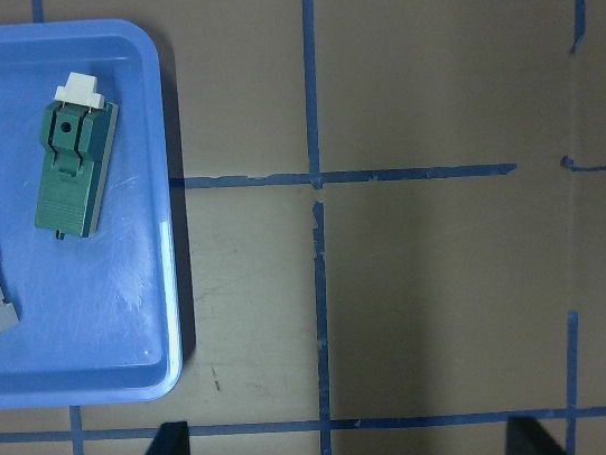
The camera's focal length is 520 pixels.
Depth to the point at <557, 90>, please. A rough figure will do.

48 cm

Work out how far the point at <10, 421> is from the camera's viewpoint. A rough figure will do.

49 cm

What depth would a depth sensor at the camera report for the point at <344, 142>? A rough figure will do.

48 cm

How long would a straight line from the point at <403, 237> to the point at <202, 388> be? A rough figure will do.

24 cm

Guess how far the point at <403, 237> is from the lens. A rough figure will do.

48 cm

